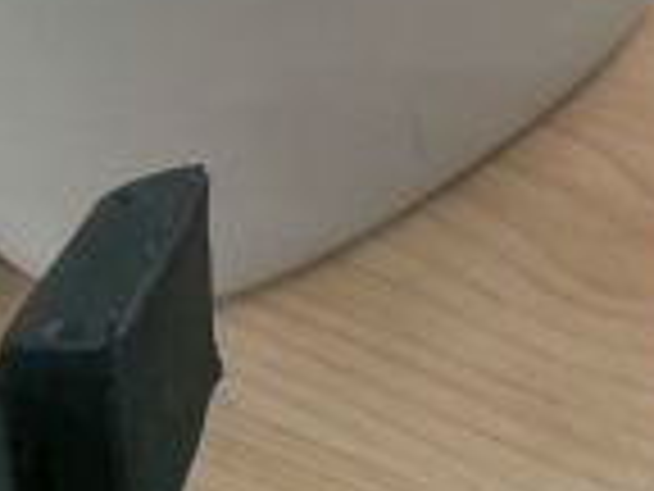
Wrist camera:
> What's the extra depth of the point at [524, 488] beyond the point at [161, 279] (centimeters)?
It's 7.7 cm farther away.
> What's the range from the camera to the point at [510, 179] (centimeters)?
20.1 cm from the camera.
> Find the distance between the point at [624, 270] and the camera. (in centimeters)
About 18.1 cm from the camera.
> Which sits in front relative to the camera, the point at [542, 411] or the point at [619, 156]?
the point at [542, 411]
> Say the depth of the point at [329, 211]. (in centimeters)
The camera is 18.5 cm from the point at [329, 211].
